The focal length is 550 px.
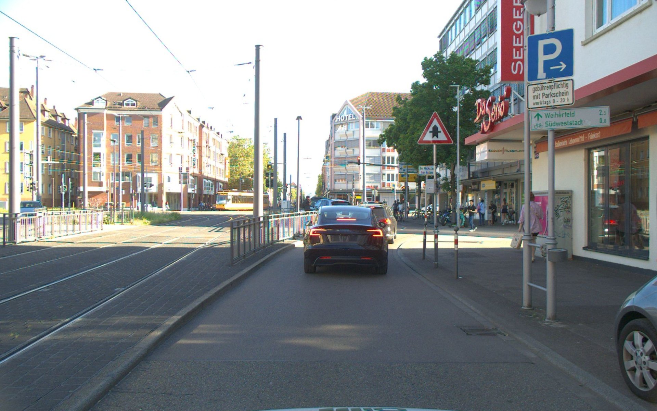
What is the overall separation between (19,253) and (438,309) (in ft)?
41.3

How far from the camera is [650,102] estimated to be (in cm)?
1091

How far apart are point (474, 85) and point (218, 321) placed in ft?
105

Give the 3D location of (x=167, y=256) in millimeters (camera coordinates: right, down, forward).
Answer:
(-4385, 1366, 14540)

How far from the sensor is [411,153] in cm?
3833

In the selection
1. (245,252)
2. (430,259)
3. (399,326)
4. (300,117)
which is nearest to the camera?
(399,326)

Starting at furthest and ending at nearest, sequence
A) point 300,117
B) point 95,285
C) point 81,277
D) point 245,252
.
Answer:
point 300,117
point 245,252
point 81,277
point 95,285

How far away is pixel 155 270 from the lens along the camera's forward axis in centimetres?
1167

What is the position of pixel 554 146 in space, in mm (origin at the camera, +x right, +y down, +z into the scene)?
(5854, -1417, 14693)

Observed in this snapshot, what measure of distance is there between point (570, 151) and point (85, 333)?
1264 centimetres

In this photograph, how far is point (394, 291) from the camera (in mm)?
9751

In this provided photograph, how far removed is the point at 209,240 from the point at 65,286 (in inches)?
423

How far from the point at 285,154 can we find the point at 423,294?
34248mm

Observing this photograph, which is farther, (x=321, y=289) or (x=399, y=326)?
(x=321, y=289)

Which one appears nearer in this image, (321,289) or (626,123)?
(321,289)

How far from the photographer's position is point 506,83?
650 inches

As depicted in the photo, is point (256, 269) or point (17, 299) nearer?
point (17, 299)

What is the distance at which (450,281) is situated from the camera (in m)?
10.6

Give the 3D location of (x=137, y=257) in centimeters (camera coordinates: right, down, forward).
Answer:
(-509, 135, 1429)

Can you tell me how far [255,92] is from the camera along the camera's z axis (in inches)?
745

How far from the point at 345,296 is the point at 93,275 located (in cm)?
521

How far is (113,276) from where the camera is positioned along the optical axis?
1070cm

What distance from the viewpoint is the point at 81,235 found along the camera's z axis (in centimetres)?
2271
